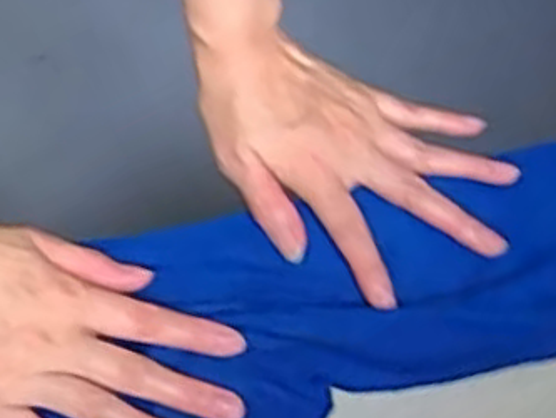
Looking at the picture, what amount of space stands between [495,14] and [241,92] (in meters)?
1.165

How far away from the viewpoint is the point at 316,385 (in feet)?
1.530

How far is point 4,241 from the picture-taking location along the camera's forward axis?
460mm

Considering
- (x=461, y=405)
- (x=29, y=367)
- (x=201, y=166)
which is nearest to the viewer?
(x=29, y=367)

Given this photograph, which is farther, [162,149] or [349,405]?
[162,149]

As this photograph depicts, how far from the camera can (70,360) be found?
449 mm

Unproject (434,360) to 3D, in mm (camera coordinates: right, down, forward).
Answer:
(75, 73, 486)

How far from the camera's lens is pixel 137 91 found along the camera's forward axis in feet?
4.236

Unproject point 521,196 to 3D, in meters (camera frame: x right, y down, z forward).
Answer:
(0.128, -0.007, 0.538)

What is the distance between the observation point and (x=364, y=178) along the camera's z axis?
0.532 m

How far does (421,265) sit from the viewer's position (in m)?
0.516

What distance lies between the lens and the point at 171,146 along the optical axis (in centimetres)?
127.8

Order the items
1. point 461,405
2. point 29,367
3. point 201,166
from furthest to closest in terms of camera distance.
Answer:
point 201,166 → point 461,405 → point 29,367

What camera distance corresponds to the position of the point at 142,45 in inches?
51.32

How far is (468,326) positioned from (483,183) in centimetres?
8.3

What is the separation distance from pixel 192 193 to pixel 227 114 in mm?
743

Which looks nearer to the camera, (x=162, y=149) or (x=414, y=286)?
(x=414, y=286)

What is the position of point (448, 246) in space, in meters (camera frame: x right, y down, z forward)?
(0.088, 0.020, 0.526)

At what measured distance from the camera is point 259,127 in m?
0.524

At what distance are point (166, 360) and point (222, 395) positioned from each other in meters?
0.032

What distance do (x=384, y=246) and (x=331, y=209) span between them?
3.3 cm

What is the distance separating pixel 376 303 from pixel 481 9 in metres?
1.203

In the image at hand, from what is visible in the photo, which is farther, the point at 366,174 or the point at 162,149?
the point at 162,149
